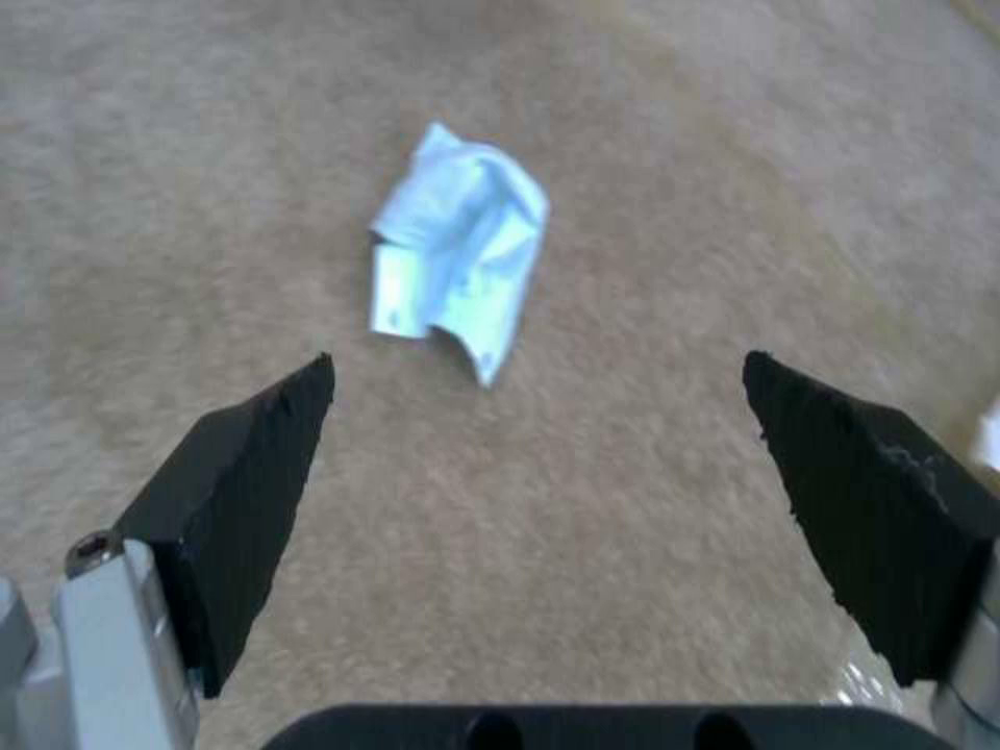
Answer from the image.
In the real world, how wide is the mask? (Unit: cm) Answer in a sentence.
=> The breadth of the mask is about 8.6 centimetres.
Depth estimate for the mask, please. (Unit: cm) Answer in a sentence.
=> Measured from the camera, the mask is 27.2 centimetres away.
